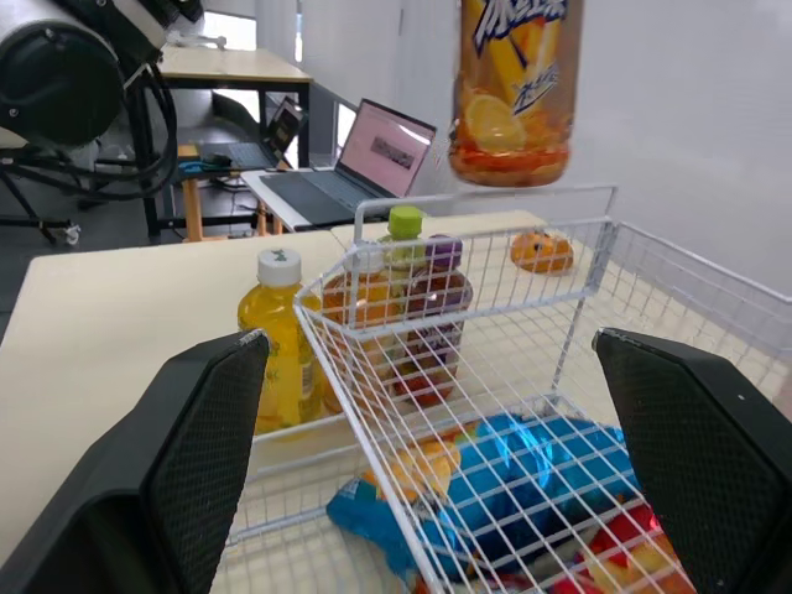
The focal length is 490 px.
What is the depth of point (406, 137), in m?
1.150
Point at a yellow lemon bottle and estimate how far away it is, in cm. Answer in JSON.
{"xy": [290, 402], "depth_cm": 36.3}
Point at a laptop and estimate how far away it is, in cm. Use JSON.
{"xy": [386, 147], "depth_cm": 119.0}
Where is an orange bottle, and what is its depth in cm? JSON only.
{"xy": [515, 92], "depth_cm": 21.1}
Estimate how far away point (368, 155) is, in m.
1.232
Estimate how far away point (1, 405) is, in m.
0.396
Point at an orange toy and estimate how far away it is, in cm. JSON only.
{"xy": [540, 246], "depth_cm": 60.8}
